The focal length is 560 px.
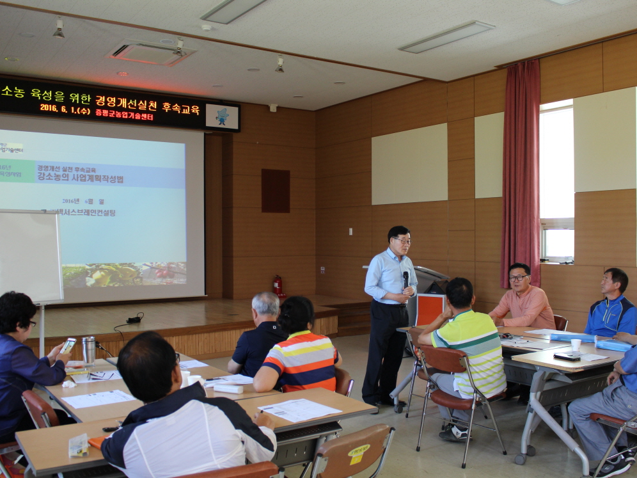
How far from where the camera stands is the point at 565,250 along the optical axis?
645 centimetres

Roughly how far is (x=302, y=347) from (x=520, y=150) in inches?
186

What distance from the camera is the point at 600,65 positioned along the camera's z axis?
5.90m

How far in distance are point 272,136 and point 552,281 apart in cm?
538

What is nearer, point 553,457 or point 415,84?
point 553,457

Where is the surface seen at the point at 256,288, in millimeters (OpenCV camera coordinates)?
(-1062, 848, 9595)

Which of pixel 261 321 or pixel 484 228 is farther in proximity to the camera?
pixel 484 228

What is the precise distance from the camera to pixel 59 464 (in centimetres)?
188

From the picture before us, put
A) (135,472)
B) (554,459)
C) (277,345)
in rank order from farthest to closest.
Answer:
(554,459)
(277,345)
(135,472)

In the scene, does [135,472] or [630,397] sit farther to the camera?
[630,397]

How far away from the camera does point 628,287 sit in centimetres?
560

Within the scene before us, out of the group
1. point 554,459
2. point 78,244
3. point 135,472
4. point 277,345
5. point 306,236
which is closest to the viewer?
point 135,472

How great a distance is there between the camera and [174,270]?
9.03 meters

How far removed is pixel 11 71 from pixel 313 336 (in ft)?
22.6

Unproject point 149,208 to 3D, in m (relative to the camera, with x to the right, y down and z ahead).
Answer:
(-2.65, -0.48, 8.78)

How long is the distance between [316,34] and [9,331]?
4.20 meters

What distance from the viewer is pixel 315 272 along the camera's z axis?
10152 mm

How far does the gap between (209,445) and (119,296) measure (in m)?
7.31

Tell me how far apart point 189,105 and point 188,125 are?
304 mm

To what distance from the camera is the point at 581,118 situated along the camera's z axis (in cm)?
604

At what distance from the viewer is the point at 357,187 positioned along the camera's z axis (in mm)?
9145

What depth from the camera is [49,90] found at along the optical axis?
7.75 m

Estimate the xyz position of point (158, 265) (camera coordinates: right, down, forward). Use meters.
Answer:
(-2.54, 0.42, 8.88)
